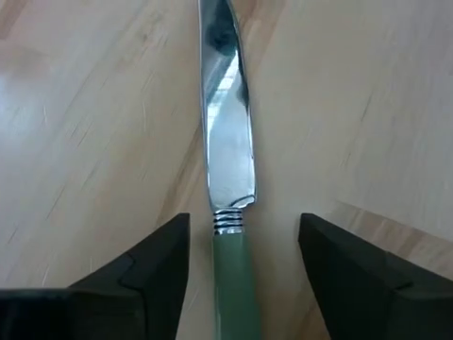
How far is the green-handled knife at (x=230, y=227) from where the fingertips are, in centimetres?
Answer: 1.2cm in a straight line.
